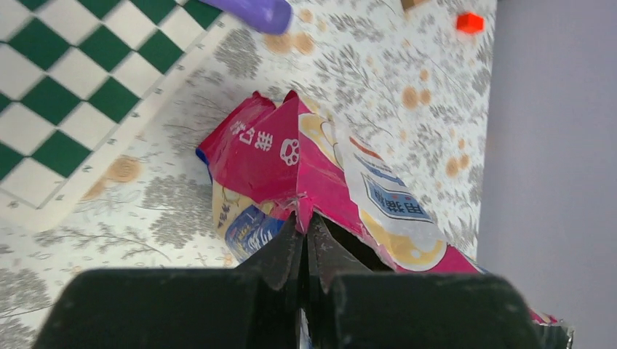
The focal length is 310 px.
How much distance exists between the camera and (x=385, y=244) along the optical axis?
5.67 inches

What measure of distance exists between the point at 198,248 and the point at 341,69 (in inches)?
12.86

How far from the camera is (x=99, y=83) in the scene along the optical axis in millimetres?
322

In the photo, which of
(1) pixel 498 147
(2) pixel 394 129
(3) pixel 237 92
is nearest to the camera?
(3) pixel 237 92

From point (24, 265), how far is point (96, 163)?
0.12 meters

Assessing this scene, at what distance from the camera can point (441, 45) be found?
0.58m

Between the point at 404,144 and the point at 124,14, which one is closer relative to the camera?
the point at 124,14

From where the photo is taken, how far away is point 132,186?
34.8 cm

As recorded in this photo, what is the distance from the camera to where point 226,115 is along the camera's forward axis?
394 mm

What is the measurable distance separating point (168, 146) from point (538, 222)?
70.2 centimetres

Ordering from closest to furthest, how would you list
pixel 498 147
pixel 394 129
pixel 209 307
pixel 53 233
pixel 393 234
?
pixel 209 307 < pixel 393 234 < pixel 53 233 < pixel 394 129 < pixel 498 147

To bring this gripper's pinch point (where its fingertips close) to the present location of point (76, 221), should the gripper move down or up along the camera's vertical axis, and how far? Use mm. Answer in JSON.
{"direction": "down", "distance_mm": 27}

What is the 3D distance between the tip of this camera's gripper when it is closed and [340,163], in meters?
0.04

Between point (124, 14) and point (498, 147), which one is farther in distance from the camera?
point (498, 147)

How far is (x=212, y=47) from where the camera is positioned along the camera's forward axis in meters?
0.38

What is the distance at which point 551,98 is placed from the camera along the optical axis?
60.6 cm

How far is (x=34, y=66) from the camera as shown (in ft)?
0.97

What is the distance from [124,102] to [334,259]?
0.34 metres

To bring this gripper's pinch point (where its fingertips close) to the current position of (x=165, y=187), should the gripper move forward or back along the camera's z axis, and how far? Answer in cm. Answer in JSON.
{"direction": "forward", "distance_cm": 21.7}

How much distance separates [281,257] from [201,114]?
0.33 metres

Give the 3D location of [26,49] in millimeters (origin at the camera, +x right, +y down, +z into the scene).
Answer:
(-266, -121, 291)

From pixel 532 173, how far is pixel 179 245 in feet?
2.23

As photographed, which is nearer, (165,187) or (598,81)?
(165,187)

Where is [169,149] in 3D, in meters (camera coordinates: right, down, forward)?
(-0.164, -0.033, 0.364)

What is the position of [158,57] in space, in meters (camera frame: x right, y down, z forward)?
(-0.169, -0.134, 0.347)

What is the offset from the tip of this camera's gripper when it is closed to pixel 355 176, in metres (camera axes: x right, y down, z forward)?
(0.026, -0.020, 0.019)

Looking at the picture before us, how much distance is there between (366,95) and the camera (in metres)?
0.50
